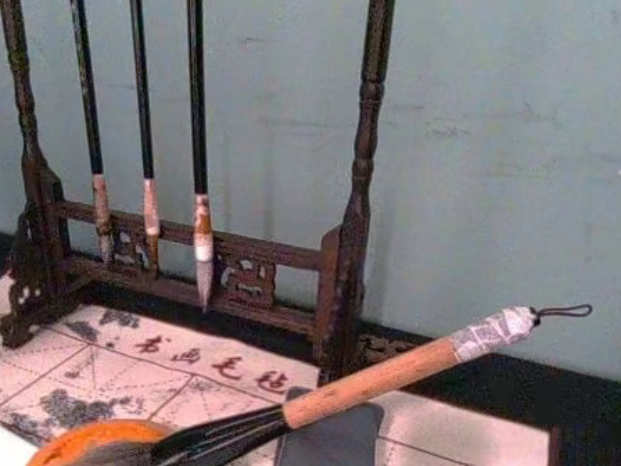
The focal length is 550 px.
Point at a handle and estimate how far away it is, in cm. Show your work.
Pixel: (505, 328)
Edges: (285, 420), (536, 315)
Size in the image = √((536 − 285)² + (420 − 315)²) = 272 px
True size ≈ 11.8 cm
Depth = focal length × true size ÷ size in the image = 550 × 11.8 ÷ 272 = 23.9 cm
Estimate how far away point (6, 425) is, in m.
0.356
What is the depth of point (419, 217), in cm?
43.6
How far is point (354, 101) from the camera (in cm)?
41.7
